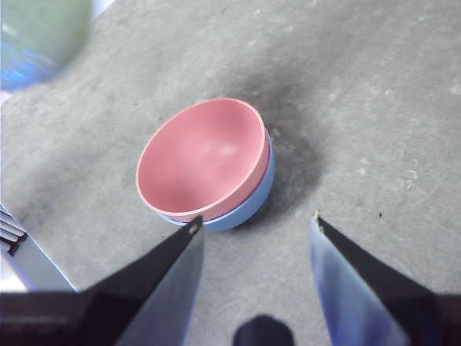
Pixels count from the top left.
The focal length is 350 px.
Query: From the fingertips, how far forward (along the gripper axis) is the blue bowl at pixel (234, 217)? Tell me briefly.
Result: The blue bowl at pixel (234, 217): 7.1 inches.
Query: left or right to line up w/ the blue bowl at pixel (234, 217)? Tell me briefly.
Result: Left!
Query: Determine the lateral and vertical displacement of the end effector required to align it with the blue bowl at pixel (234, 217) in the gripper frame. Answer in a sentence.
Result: Move the gripper 0.9 inches to the left and 4.2 inches down.
